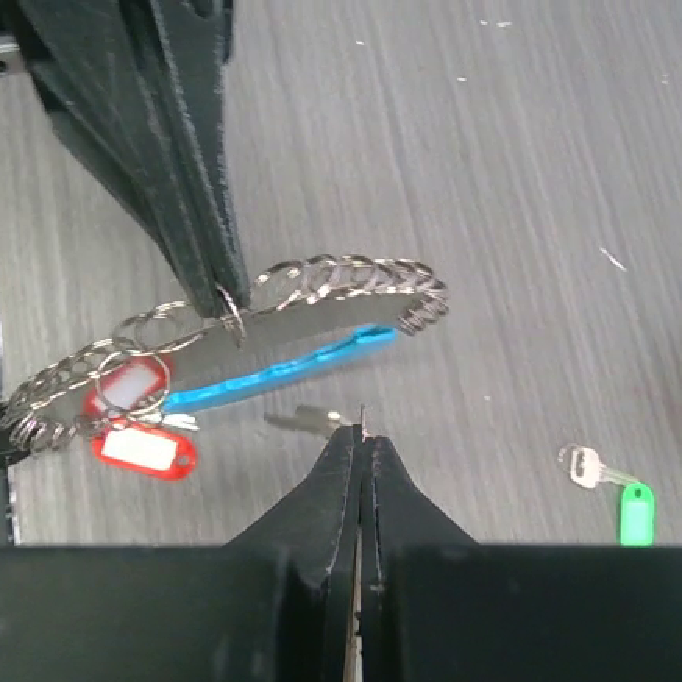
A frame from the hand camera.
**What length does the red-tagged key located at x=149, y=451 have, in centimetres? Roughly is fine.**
approximately 5 centimetres

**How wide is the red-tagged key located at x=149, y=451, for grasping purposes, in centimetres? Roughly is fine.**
approximately 2 centimetres

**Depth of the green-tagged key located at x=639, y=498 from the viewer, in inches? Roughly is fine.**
approximately 15 inches

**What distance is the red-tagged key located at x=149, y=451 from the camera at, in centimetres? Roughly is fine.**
approximately 29 centimetres

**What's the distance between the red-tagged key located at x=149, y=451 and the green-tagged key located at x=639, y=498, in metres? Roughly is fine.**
approximately 0.29 metres

